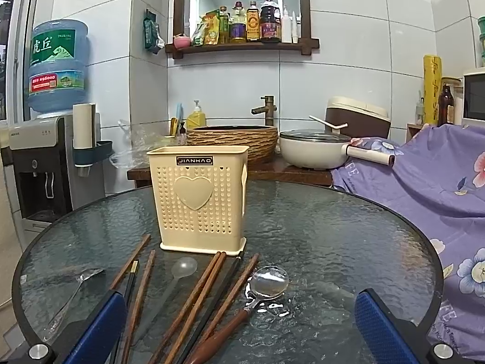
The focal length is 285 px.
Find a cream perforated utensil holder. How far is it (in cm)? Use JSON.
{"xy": [200, 200], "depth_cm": 40.7}
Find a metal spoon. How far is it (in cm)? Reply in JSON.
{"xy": [73, 294], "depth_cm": 31.5}
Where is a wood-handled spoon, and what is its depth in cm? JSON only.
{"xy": [267, 283], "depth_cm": 32.3}
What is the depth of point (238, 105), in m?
1.382
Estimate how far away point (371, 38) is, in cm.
115.1
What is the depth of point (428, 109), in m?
1.069
